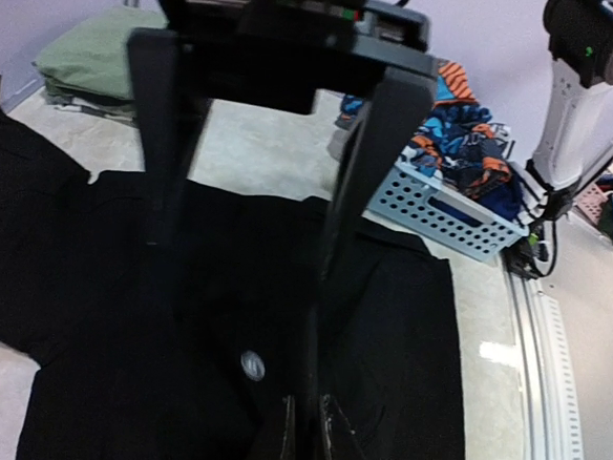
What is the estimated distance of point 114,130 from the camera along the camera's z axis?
37.1 centimetres

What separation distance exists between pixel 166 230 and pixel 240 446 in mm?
178

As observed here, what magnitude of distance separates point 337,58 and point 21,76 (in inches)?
20.07

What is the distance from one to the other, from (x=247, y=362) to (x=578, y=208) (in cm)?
88.8

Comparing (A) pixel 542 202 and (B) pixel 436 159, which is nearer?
(A) pixel 542 202

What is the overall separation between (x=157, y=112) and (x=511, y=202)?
0.414 meters

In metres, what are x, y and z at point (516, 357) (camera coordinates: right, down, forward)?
(0.257, 0.156, 0.366)

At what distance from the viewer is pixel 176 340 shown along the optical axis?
0.829ft

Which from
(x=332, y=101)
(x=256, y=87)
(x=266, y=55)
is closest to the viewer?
(x=266, y=55)

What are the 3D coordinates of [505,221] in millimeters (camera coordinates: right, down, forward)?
(236, -10, 380)

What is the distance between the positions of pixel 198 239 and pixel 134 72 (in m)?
0.225

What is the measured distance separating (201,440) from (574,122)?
46.2 centimetres

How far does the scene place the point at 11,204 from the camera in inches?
10.33

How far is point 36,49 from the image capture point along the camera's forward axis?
1.203 feet

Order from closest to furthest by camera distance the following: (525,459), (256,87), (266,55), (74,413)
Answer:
(266,55) < (256,87) < (74,413) < (525,459)

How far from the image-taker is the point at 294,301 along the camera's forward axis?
311 mm

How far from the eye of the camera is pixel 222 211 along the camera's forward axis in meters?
0.344

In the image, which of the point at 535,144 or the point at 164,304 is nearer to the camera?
the point at 164,304

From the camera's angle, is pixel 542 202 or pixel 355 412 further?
pixel 542 202

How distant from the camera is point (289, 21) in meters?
0.102

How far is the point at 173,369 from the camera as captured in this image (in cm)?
23.9

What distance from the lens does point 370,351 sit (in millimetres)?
294

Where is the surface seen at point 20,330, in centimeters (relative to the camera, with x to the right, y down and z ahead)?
(-20.6, 7.3, 19.3)
